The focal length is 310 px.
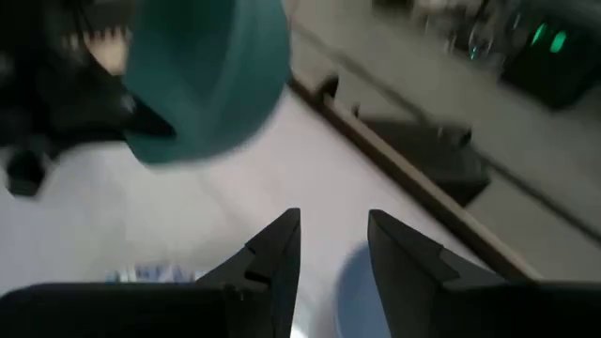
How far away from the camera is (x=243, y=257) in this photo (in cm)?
6.8

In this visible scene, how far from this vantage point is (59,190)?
0.424 metres

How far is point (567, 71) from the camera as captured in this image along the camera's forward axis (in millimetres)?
1444

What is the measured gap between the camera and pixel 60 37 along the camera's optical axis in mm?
182

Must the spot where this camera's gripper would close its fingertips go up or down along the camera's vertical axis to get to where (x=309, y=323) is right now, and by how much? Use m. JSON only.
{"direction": "down", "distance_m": 0.156}

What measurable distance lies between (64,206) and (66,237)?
0.054m

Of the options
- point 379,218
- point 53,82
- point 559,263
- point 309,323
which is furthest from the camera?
point 559,263

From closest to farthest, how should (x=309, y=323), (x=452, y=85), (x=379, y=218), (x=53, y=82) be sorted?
(x=379, y=218)
(x=53, y=82)
(x=309, y=323)
(x=452, y=85)

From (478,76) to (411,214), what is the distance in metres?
1.875

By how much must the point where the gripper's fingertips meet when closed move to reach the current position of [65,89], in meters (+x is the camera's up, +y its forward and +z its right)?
(0.070, 0.081, -0.163)

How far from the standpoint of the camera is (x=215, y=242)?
0.395 m

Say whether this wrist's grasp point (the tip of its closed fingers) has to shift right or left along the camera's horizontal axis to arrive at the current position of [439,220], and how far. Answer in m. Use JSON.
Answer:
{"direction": "right", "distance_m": 0.193}

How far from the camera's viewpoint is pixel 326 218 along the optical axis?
1.441 feet

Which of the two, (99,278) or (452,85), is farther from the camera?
(452,85)

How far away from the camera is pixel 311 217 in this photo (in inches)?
17.24

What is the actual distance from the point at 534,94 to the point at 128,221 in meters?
1.962

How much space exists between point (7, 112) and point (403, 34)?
7.863 feet

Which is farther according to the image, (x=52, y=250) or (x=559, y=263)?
(x=559, y=263)

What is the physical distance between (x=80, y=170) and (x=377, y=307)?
46.2 cm

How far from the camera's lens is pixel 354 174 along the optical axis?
50.4 centimetres

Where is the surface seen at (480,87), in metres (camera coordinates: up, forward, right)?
(0.510, 1.863, 1.100)

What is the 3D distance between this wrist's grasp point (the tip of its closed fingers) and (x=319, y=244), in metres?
0.312

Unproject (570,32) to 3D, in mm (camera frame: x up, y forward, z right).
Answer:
(631, 1372, 1225)

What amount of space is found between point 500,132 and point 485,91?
0.333 meters

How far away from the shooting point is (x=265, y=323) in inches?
2.23

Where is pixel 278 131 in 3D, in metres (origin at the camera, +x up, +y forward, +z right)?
(0.069, 0.556, -0.046)
